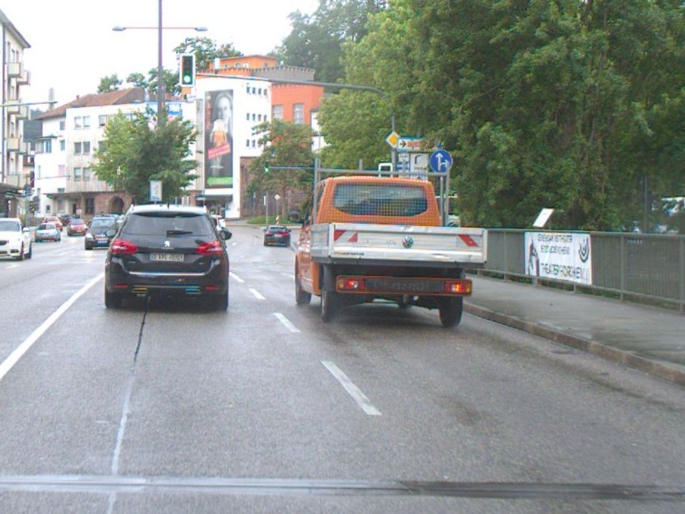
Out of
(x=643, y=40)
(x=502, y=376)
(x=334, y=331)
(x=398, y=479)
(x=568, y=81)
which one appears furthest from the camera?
(x=643, y=40)

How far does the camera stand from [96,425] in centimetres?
856

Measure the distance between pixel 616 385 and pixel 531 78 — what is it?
29827mm

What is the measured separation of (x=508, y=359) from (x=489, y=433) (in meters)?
4.04

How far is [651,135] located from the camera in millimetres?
44047

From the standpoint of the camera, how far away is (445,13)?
38670 millimetres

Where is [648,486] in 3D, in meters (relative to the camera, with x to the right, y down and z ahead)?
(1.67, 1.20, 7.45)

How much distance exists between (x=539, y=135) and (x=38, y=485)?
3368cm

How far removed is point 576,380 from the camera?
11.4 metres

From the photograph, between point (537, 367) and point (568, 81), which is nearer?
point (537, 367)

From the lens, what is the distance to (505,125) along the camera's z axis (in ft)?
122

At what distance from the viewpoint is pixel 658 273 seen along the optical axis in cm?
1947

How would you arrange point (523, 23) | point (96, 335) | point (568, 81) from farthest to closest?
point (568, 81)
point (523, 23)
point (96, 335)

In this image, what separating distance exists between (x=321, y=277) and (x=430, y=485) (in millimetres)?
10853

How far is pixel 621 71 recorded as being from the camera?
37.9 meters

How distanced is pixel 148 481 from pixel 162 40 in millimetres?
57218

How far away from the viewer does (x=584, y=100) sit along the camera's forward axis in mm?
41441

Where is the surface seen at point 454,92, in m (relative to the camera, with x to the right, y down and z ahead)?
(3.24, -4.59, 38.29)

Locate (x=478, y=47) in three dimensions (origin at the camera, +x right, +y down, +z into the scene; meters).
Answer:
(4.09, -6.04, 39.75)

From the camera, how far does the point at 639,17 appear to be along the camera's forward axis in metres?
38.2

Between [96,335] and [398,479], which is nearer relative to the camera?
[398,479]

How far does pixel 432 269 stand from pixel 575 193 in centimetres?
2136

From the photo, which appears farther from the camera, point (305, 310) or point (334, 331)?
point (305, 310)
